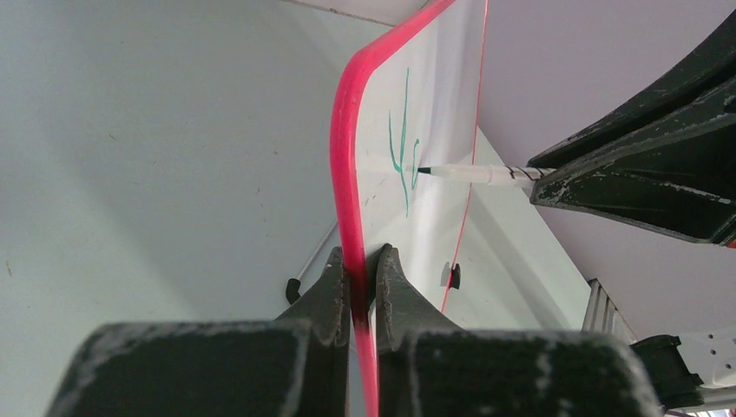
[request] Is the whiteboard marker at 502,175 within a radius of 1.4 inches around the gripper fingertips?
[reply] No
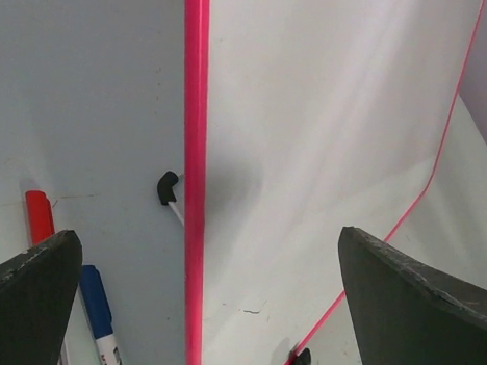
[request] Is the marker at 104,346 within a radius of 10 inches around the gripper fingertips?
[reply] Yes
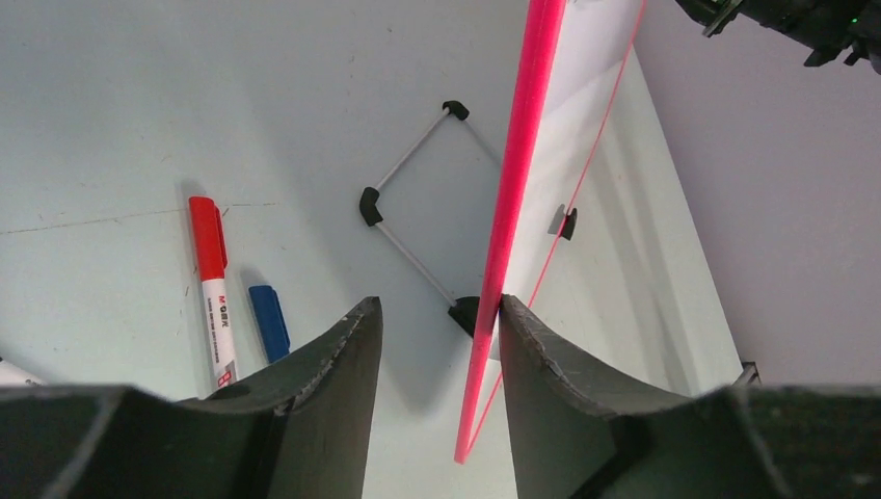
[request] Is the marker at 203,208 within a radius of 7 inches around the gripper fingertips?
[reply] Yes
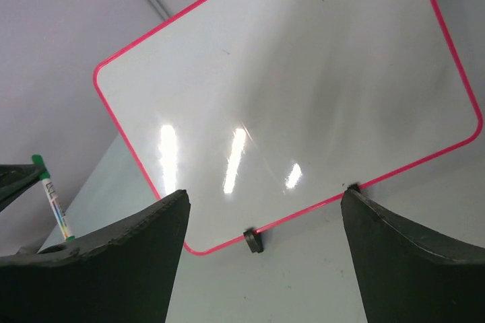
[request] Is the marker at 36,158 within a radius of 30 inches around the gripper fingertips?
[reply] Yes
